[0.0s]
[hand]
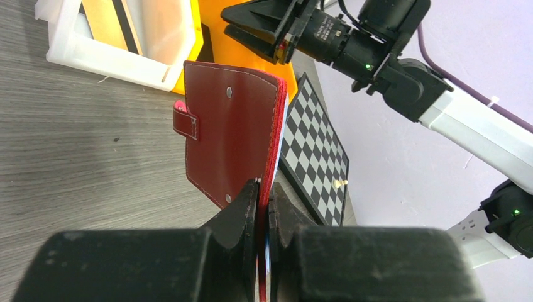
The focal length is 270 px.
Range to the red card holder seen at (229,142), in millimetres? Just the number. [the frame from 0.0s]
157

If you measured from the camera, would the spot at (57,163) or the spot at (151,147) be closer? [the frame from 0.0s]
spot at (57,163)

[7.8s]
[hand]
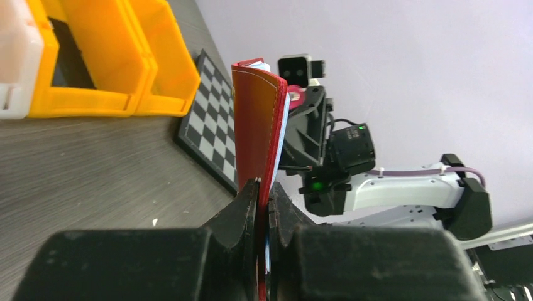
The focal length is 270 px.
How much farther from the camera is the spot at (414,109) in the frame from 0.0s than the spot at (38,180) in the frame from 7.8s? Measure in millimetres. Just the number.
93

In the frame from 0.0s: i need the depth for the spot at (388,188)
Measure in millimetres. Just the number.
792

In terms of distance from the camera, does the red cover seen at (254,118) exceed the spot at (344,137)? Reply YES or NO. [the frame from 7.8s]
NO.

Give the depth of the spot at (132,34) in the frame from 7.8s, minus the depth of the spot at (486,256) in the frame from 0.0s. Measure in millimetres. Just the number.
-65

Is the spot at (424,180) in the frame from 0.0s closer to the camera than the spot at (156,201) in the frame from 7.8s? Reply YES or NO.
NO.

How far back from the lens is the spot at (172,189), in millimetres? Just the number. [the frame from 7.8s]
398

